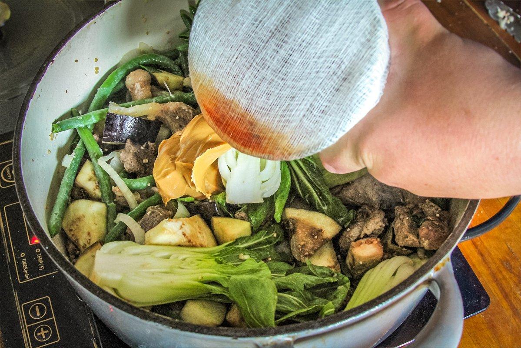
I'd like to know the distance between the cooked meat chunk near (373,193) and the sliced onion near (135,109). (in m) Roughly is fine. Answer in a sentence.

It comes to 0.18 metres.

What is the depth value of the green bean near (102,112) in m? Roughly is fine. Tell me briefly.

Roughly 0.52 metres from the viewpoint.

Which of the two, the eggplant piece near (128,130) or the bok choy near (222,279), is bigger when measured along its longest axis? Answer in a sentence.

my pick is the bok choy

